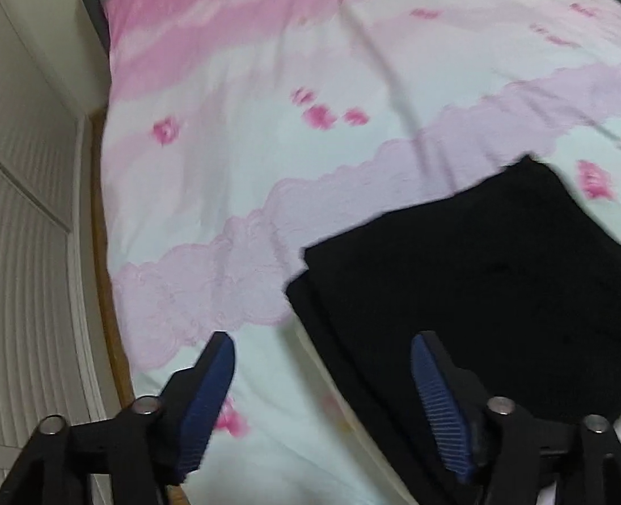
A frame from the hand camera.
> Is the pink flowery bed cover at [269, 102] out past 30 cm from the camera? Reply YES or NO. Not visible? Then just say "n/a".
YES
